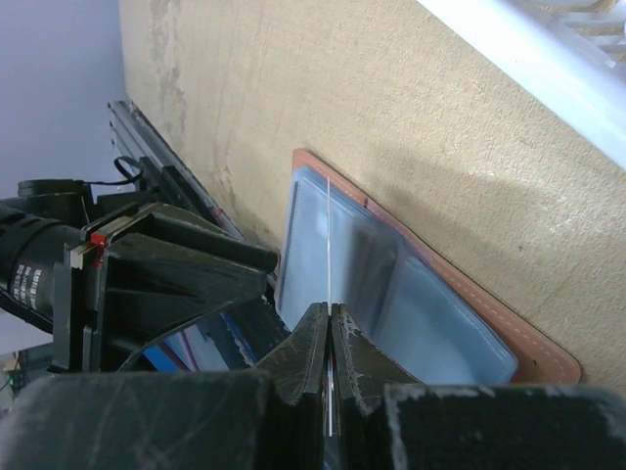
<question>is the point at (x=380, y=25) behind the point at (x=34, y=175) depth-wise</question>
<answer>No</answer>
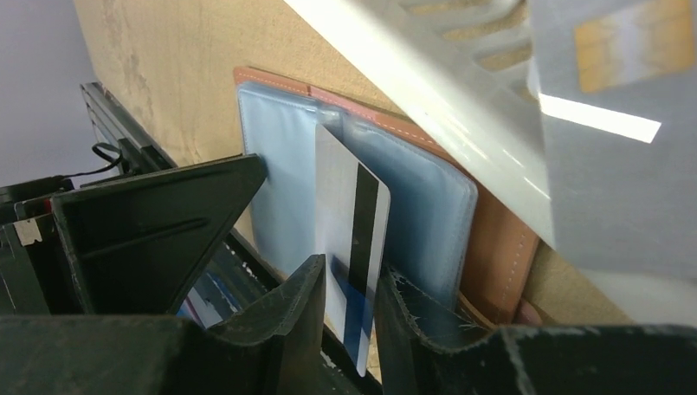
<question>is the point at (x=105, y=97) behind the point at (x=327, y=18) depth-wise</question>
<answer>Yes</answer>
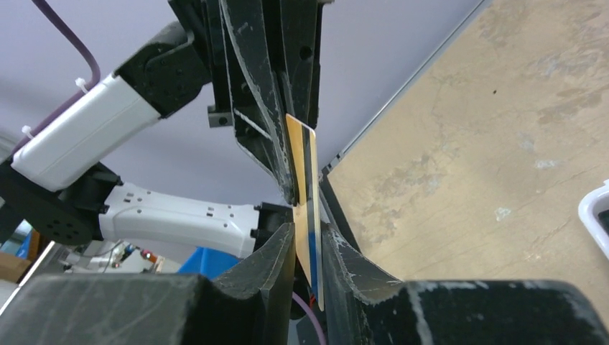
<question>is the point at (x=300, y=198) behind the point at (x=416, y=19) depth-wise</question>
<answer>No</answer>
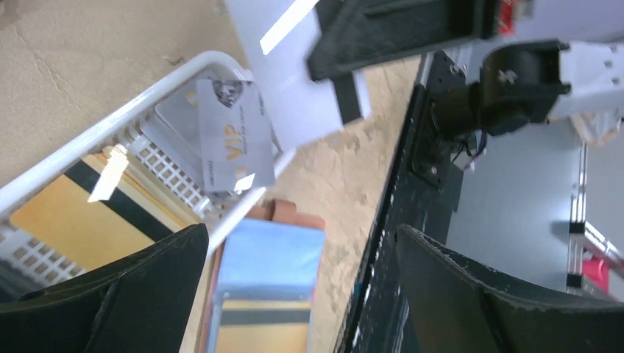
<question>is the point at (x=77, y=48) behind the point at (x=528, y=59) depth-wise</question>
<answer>No</answer>
